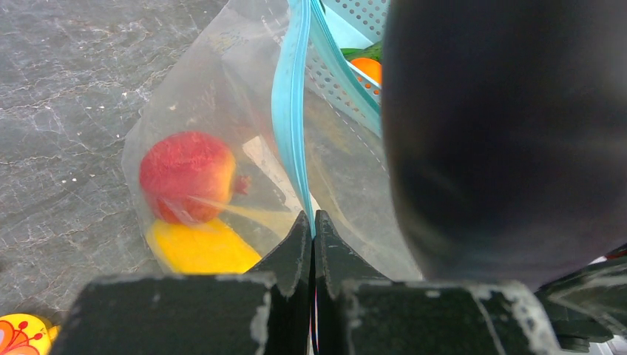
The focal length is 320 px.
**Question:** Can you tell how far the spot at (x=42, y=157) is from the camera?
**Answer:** roughly 11 in

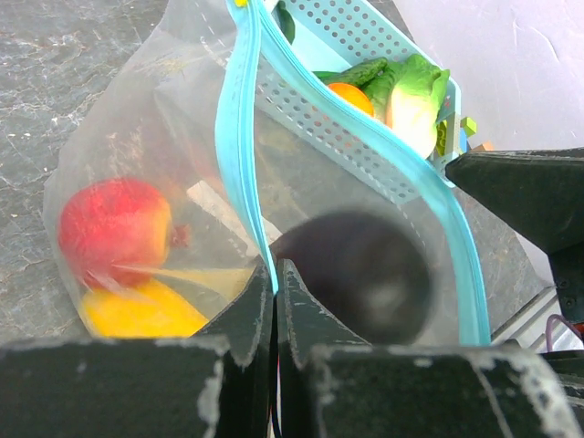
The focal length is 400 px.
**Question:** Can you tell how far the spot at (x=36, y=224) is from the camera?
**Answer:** roughly 12 in

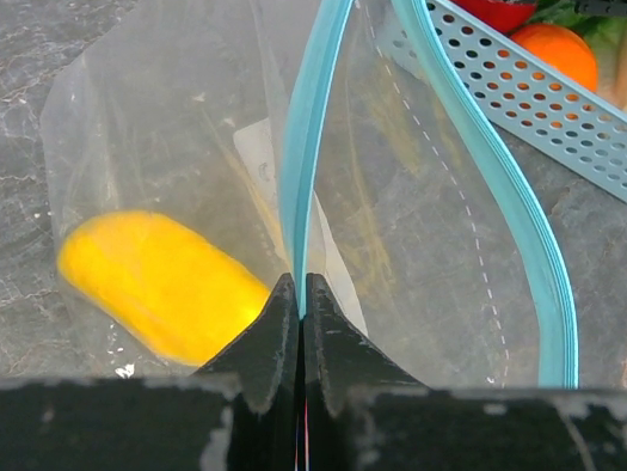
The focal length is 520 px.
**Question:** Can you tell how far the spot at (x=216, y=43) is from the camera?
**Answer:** roughly 13 in

